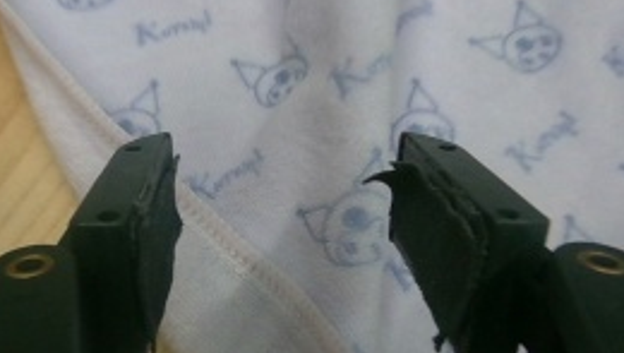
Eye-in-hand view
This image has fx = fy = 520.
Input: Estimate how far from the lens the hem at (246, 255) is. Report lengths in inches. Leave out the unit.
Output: 5.2
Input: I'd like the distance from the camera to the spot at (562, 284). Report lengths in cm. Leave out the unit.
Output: 7.1
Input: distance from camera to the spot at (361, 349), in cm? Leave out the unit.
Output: 12.0
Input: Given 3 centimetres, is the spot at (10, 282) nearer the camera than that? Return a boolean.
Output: false
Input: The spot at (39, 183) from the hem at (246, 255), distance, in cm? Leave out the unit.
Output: 6.9
